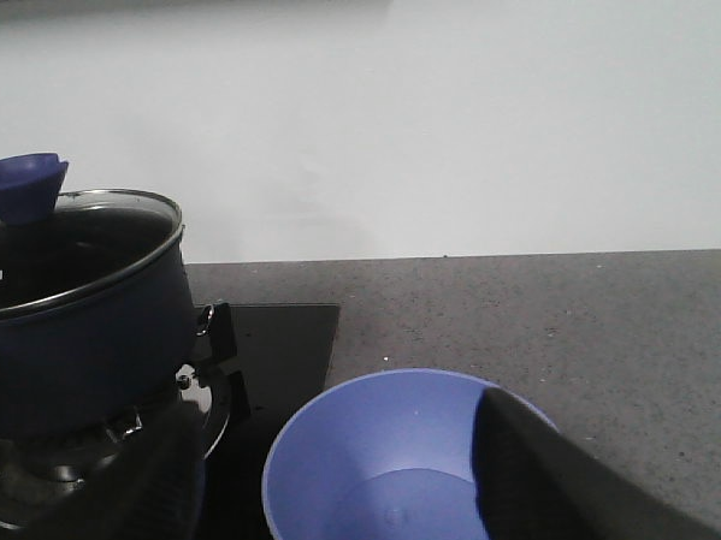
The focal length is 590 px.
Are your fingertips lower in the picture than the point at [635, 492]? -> No.
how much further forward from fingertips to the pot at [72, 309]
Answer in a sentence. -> For the fingertips to be even with the pot at [72, 309], the arm must advance 7.1 inches.
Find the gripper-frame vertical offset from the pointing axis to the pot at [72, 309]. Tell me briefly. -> The gripper should go 2.0 inches down.
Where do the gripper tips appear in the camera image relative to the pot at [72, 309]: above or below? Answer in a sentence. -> The gripper tips appear below the pot at [72, 309] in the camera image.
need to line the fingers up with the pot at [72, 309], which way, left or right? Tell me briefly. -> Measured against the claw, the pot at [72, 309] lies left.
